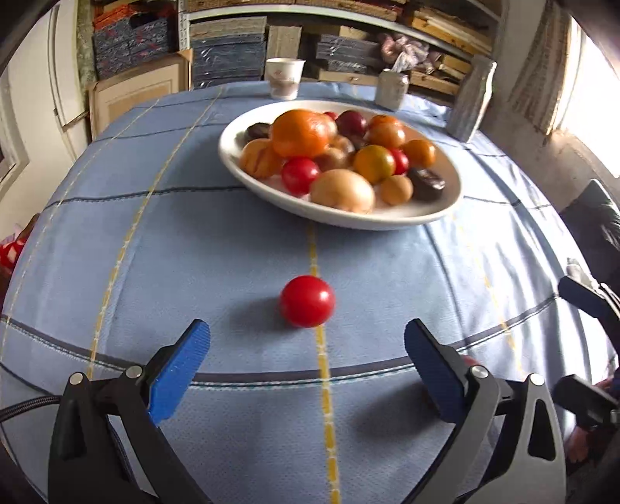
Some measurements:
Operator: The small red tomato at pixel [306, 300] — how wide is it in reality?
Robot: Approx. 29 mm.
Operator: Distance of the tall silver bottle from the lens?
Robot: Approx. 339 mm.
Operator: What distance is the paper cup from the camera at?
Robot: Approx. 343 mm.
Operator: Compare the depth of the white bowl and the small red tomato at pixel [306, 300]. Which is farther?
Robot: The white bowl.
